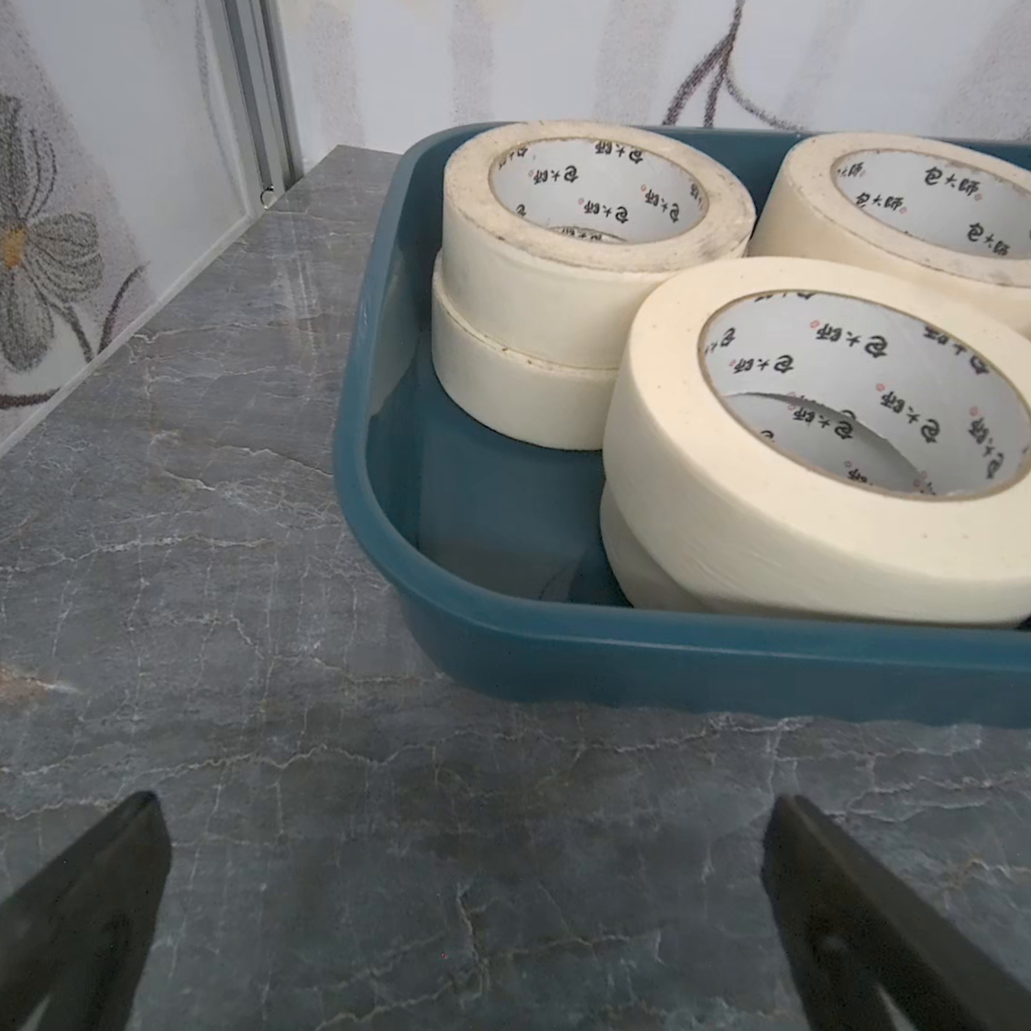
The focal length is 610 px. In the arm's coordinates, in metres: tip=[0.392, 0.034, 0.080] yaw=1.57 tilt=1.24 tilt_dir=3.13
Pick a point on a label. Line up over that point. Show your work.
Label: at (599, 191)
Where the gripper would land: (450, 925)
Error right in the picture ≈ 0.061 m
Error up in the picture ≈ 0.236 m
Picture right, in the arm's axes = (cos(yaw), sin(yaw)) = (cos(1.57), sin(1.57)) = (0.001, 1.000)
Picture up, in the arm's axes = (-sin(yaw), cos(yaw)) = (-1.000, 0.001)
Move = error right × picture right + error up × picture up = 0.061 × (0.001, 1.000) + 0.236 × (-1.000, 0.001) = (-0.236, 0.061) m
Target = tip + move = (0.392, 0.034) + (-0.236, 0.061) = (0.156, 0.095) m
Distance to move = √((-0.236)² + 0.061²) = 0.244 m
Lined up before the move (within 0.02 m)? 0.244 ≥ 0.02, so no
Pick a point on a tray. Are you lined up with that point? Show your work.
Tray: at (471, 511)
Where the gripper would land: (450, 925)
Error right in the picture ≈ 0.008 m
Error up in the picture ≈ 0.123 m
Picture right, in the arm's axes = (cos(yaw), sin(yaw)) = (cos(1.57), sin(1.57)) = (0.001, 1.000)
Picture up, in the arm's axes = (-sin(yaw), cos(yaw)) = (-1.000, 0.001)
Move = error right × picture right + error up × picture up = 0.008 × (0.001, 1.000) + 0.123 × (-1.000, 0.001) = (-0.123, 0.008) m
Target = tip + move = (0.392, 0.034) + (-0.123, 0.008) = (0.269, 0.042) m
Distance to move = √((-0.123)² + 0.008²) = 0.123 m
Lined up (within 0.02 m)? 0.123 ≥ 0.02, so no
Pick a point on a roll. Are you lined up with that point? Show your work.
Roll: at (916, 209)
Where the gripper would land: (450, 925)
Error right in the picture ≈ 0.188 m
Error up in the picture ≈ 0.219 m
Picture right, in the arm's axes = (cos(yaw), sin(yaw)) = (cos(1.57), sin(1.57)) = (0.001, 1.000)
Picture up, in the arm's axes = (-sin(yaw), cos(yaw)) = (-1.000, 0.001)
Move = error right × picture right + error up × picture up = 0.188 × (0.001, 1.000) + 0.219 × (-1.000, 0.001) = (-0.219, 0.188) m
Target = tip + move = (0.392, 0.034) + (-0.219, 0.188) = (0.173, 0.222) m
Distance to move = √((-0.219)² + 0.188²) = 0.289 m
Lined up (within 0.02 m)? 0.289 ≥ 0.02, so no
